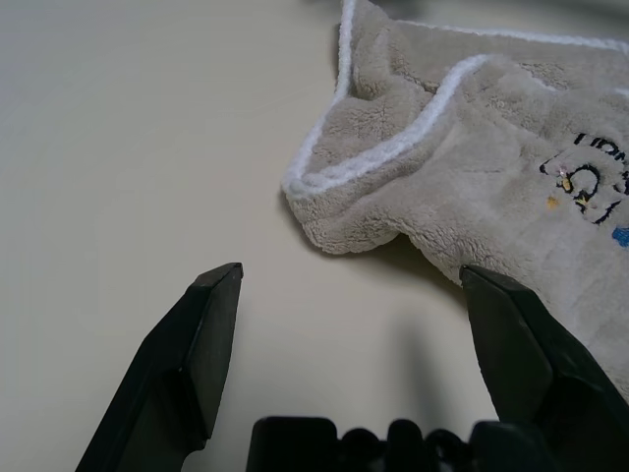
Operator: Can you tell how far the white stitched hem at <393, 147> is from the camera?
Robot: ~195 mm
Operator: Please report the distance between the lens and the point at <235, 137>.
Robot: ~233 mm
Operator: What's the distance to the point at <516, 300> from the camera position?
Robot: ~92 mm
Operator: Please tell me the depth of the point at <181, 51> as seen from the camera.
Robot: ~305 mm
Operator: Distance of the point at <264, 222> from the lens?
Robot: ~193 mm
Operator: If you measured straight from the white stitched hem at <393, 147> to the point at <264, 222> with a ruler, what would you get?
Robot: ~75 mm
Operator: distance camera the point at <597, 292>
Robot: ~168 mm
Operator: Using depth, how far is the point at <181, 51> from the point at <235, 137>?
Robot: ~127 mm
